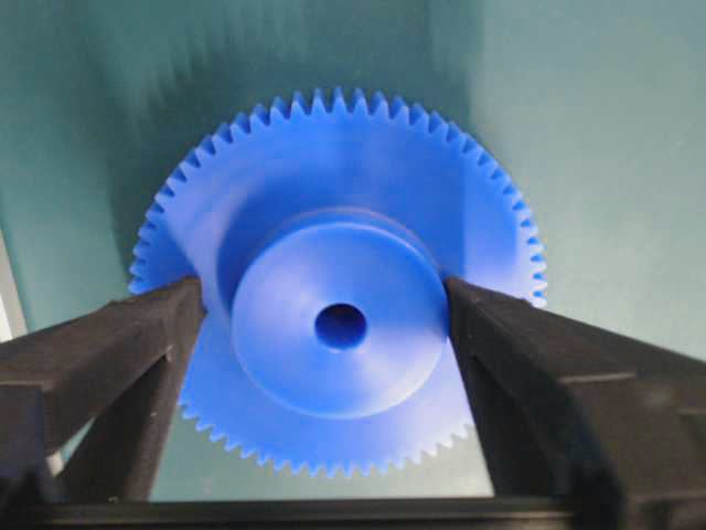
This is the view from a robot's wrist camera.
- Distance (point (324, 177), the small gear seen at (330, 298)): 2.8 centimeters
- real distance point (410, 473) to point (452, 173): 10.1 centimeters
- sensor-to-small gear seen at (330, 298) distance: 15.9 centimeters
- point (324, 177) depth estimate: 16.0 centimeters
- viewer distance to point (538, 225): 18.4 centimeters
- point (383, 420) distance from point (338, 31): 9.6 centimeters
